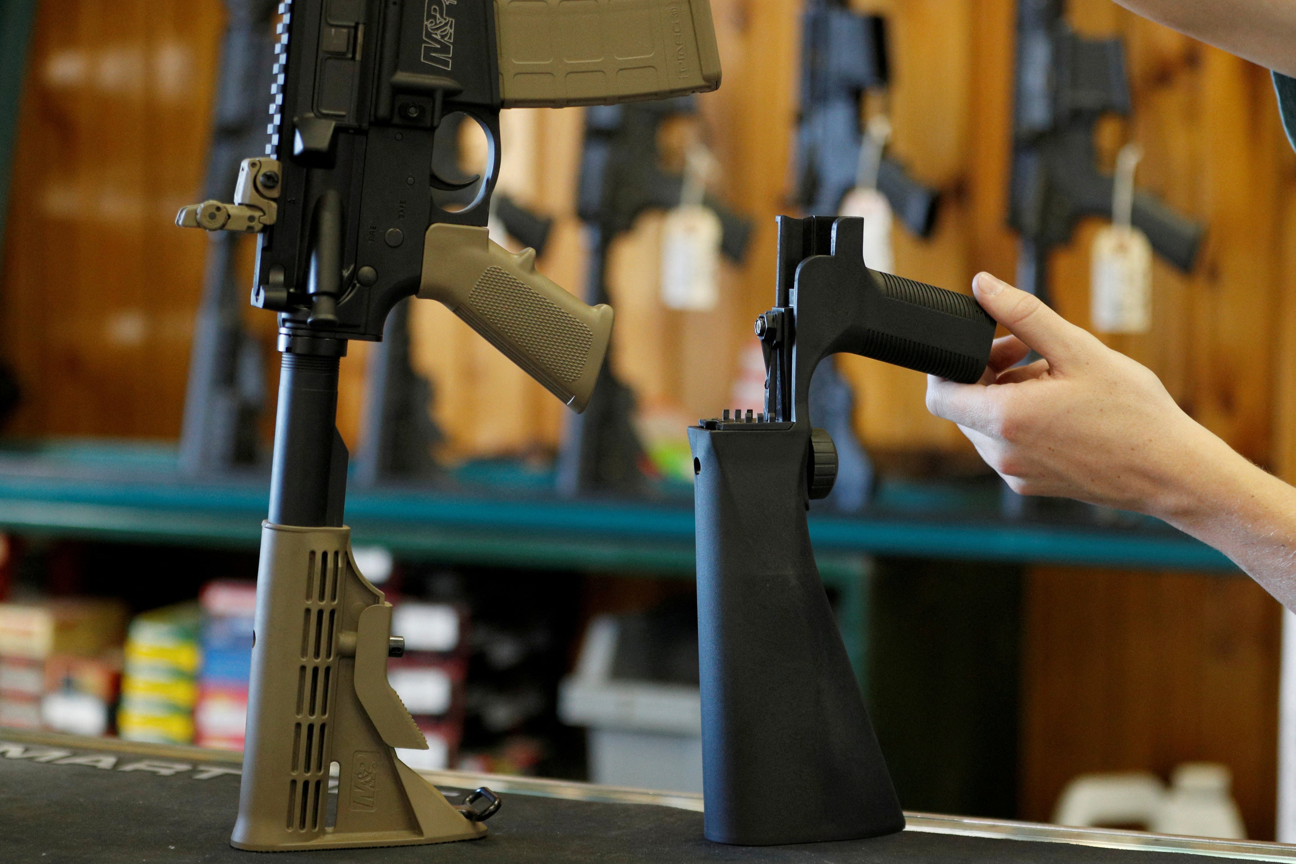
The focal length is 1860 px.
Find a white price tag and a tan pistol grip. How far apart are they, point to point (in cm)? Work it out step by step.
White price tag: pixel (691, 259), depth ≈ 137.7 cm
Tan pistol grip: pixel (517, 308), depth ≈ 82.6 cm
Offset across the image ≈ 11.6 cm
Depth offset = 137.7 - 82.6 = 55.1 cm
Straight-line distance = sqrt(offset across the image^2 + depth offset^2) = sqrt(11.6^2 + 55.1^2) = 56.3 cm
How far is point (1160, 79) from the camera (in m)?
1.49
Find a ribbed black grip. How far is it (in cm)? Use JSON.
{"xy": [929, 331], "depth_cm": 84.0}
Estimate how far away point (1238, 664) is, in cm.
147.0
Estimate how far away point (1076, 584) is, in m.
1.52
